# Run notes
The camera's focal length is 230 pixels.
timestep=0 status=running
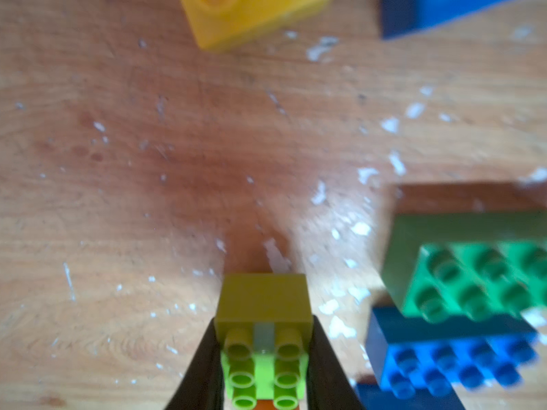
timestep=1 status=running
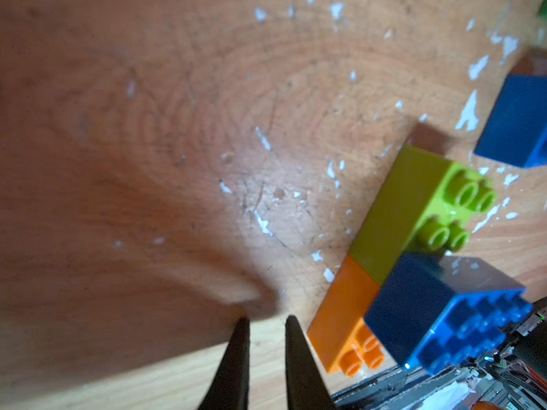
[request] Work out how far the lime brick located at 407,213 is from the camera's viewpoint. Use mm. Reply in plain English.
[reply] The distance between the camera and the lime brick located at 407,213 comes out to 87 millimetres.
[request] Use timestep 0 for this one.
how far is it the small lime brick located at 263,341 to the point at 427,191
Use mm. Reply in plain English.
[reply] The distance of the small lime brick located at 263,341 from the point at 427,191 is about 80 millimetres.
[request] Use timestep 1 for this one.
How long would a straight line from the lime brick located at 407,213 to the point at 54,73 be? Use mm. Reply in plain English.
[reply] The lime brick located at 407,213 and the point at 54,73 are 105 millimetres apart.
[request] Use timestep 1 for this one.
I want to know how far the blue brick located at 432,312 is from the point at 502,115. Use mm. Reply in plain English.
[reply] Between the blue brick located at 432,312 and the point at 502,115, the distance is 85 millimetres.
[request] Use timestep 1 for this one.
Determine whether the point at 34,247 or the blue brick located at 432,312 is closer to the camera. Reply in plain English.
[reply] Between the point at 34,247 and the blue brick located at 432,312, the lens is nearest to the point at 34,247.
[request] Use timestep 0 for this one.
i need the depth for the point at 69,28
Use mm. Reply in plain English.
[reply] The range from the camera to the point at 69,28 is 61 millimetres.
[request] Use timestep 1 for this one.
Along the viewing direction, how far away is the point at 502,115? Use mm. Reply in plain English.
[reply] The distance between the camera and the point at 502,115 comes out to 100 millimetres.
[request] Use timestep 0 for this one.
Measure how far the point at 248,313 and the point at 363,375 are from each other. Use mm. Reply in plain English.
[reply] Measured point to point, the point at 248,313 and the point at 363,375 are 108 millimetres apart.
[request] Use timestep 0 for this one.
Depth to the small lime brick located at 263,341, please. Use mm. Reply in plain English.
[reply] Seen from the camera, the small lime brick located at 263,341 lies at a depth of 83 millimetres.
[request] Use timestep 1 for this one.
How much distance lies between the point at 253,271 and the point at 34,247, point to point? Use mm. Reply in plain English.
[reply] The estimated distance from the point at 34,247 to the point at 253,271 is 61 millimetres.
